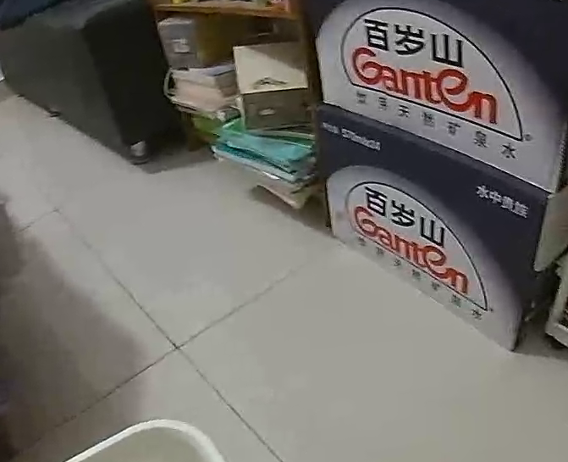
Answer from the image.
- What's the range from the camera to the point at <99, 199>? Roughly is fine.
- About 112 cm from the camera.
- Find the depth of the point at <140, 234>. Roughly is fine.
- Somewhere near 97 cm.
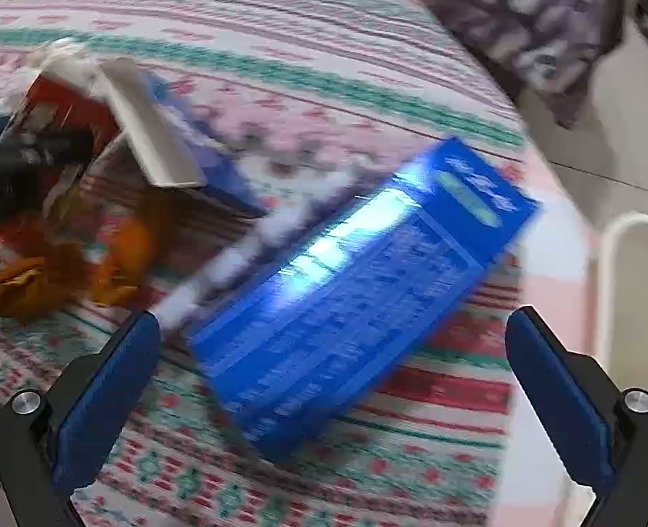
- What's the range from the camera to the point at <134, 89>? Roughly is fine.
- About 16 cm from the camera.
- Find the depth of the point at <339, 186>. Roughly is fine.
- Somewhere near 18 cm.
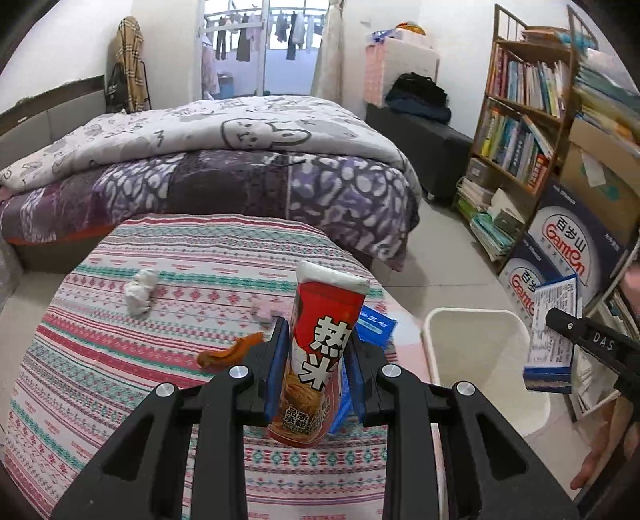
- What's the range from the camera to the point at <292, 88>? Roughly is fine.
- About 199 cm from the camera.
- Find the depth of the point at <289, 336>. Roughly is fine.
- Somewhere near 11 cm.
